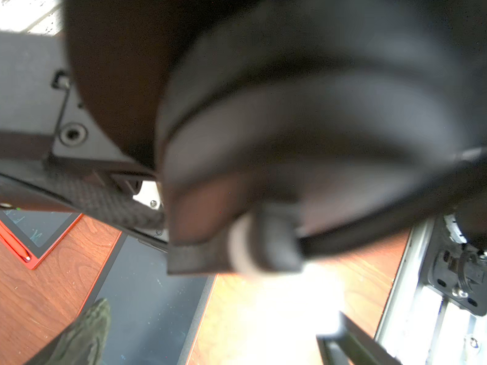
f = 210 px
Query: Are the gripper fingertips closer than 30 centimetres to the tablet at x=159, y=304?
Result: yes
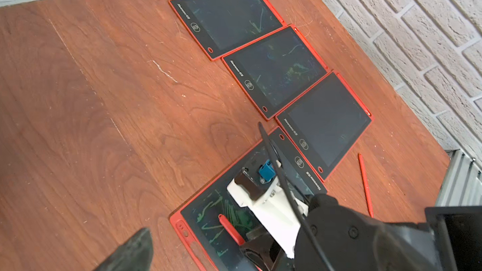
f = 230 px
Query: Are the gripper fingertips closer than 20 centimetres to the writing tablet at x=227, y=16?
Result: no
